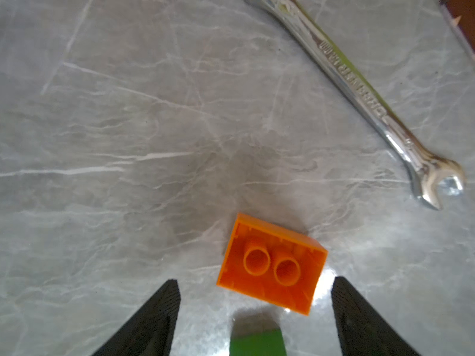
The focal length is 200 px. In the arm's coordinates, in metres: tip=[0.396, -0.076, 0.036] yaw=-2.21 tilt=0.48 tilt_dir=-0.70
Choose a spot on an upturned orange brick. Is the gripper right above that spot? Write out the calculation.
Upturned orange brick: pixel (271, 265)
Going straight down, the gripper lands at: (252, 286)
Offset right in the picture ≈ 0.010 m
Offset up in the picture ≈ 0.007 m
Picture right, in the arm's axes = (cos(yaw), sin(yaw)) = (cos(-2.21), sin(-2.21)) = (-0.597, -0.803)
Picture up, in the arm's axes = (-sin(yaw), cos(yaw)) = (0.803, -0.597)
Move = offset right × picture right + offset up × picture up = 0.010 × (-0.597, -0.803) + 0.007 × (0.803, -0.597) = (0.000, -0.012) m
Target = tip + move = (0.396, -0.076) + (0.000, -0.012) = (0.396, -0.088) m
Length of the move = √(0.000² + (-0.012)²) = 0.012 m
Lined up (within 0.02 m)? 0.012 < 0.02, so yes
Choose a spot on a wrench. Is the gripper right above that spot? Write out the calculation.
Wrench: pixel (365, 101)
Going straight down, the gripper lands at: (252, 286)
Offset right in the picture ≈ 0.066 m
Offset up in the picture ≈ 0.094 m
Picture right, in the arm's axes = (cos(yaw), sin(yaw)) = (cos(-2.21), sin(-2.21)) = (-0.597, -0.803)
Picture up, in the arm's axes = (-sin(yaw), cos(yaw)) = (0.803, -0.597)
Move = offset right × picture right + offset up × picture up = 0.066 × (-0.597, -0.803) + 0.094 × (0.803, -0.597) = (0.036, -0.109) m
Target = tip + move = (0.396, -0.076) + (0.036, -0.109) = (0.432, -0.185) m
Length of the move = √(0.036² + (-0.109)²) = 0.115 m
Lined up (within 0.02 m)? 0.115 ≥ 0.02, so no
